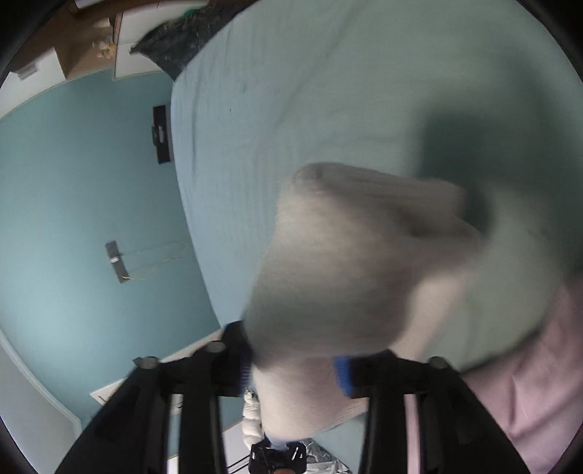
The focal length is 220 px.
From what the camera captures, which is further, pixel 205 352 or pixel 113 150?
pixel 113 150

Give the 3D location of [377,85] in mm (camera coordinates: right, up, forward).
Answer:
(72, 135, 138)

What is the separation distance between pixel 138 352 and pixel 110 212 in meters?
1.25

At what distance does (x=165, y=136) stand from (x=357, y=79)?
143.1 cm

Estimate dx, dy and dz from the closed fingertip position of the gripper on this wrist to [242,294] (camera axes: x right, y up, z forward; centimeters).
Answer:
(-12.0, -7.7, 39.5)

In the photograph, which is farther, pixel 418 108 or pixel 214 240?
pixel 214 240

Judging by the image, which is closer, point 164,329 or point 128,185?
point 128,185

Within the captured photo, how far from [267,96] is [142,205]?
57.05 inches

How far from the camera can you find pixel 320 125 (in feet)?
0.65

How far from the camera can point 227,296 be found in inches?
24.77

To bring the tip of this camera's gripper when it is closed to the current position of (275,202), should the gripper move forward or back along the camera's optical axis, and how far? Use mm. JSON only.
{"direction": "forward", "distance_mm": 161}

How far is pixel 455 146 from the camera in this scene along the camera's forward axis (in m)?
0.11

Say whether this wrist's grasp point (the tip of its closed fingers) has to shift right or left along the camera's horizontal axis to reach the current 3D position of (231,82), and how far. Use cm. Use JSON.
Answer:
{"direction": "left", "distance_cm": 9.4}

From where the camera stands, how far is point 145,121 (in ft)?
3.53

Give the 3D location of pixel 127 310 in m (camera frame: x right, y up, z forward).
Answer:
(-1.303, -0.500, 1.375)

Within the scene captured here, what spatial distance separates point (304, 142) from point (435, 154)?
139 millimetres

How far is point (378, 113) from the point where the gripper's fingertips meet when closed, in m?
0.17

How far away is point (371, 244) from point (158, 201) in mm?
1623

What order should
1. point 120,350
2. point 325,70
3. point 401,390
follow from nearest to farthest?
point 401,390, point 325,70, point 120,350

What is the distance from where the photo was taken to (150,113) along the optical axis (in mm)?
1072

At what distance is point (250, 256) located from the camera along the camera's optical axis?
0.41m

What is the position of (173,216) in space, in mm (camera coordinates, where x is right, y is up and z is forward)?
(-855, 231, 1448)

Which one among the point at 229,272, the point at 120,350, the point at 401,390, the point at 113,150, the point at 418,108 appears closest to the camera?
the point at 401,390

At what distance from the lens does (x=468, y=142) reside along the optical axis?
4.05 inches

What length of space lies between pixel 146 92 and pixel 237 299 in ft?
4.96

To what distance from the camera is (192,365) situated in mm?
64

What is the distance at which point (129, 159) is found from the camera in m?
1.10
